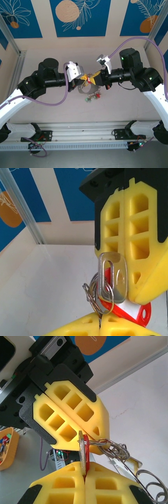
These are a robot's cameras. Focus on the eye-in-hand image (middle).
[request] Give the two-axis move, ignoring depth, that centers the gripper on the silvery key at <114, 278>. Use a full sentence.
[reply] The lateral and vertical move bringing the gripper in line with the silvery key at <114, 278> is 7 mm to the right and 31 mm up.
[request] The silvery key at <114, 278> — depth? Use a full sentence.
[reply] The distance between the camera and the silvery key at <114, 278> comes out to 77 mm.
